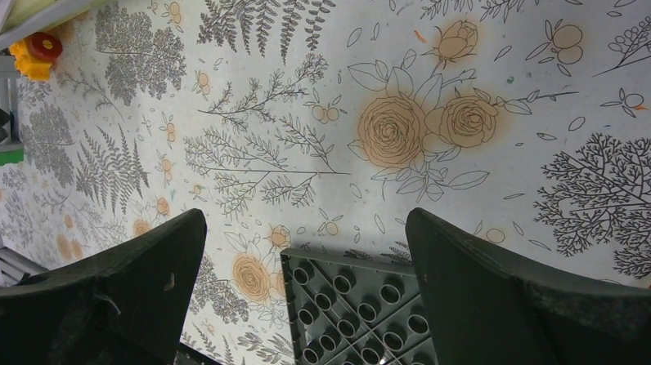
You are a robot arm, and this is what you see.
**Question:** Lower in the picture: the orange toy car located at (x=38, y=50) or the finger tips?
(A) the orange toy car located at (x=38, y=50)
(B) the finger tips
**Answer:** (B)

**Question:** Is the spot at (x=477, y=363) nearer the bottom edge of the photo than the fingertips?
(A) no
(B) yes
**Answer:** (B)

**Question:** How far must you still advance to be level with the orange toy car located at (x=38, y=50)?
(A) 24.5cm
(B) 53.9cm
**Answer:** (A)

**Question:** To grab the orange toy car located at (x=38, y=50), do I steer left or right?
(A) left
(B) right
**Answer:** (A)

